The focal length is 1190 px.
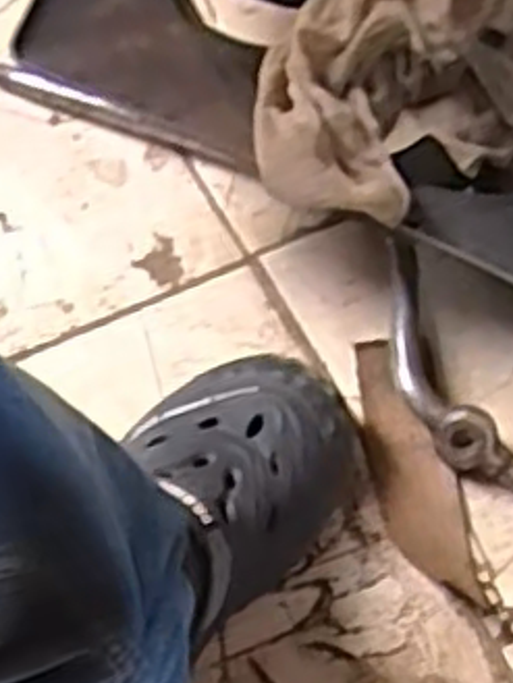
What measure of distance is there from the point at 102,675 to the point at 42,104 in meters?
0.432

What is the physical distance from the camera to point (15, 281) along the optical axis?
73.7 cm

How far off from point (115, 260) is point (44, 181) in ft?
0.232

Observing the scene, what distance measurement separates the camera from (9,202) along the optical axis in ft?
2.494

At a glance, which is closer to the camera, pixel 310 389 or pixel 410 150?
pixel 310 389

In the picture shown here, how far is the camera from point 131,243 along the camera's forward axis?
75.3 centimetres

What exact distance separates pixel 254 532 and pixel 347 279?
0.203 m

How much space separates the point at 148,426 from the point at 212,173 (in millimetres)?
201

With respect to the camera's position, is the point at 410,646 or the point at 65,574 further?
the point at 410,646

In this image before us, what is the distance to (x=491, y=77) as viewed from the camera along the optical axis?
2.346ft

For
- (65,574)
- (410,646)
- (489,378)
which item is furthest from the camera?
(489,378)

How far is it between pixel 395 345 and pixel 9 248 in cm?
24.6

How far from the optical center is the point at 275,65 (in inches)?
27.45

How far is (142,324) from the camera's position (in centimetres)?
72.6

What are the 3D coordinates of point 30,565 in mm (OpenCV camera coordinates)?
(-82, 80, 420)

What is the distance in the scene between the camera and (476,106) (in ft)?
2.384

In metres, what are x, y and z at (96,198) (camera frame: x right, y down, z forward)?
(-0.101, -0.089, 0.765)

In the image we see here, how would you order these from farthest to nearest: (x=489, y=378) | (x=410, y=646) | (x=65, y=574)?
(x=489, y=378), (x=410, y=646), (x=65, y=574)

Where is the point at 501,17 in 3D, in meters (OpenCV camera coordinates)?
(0.133, -0.174, 0.689)

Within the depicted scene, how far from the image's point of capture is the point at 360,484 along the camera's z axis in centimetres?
68.5

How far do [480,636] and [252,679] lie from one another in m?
0.128

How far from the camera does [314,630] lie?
0.642 m
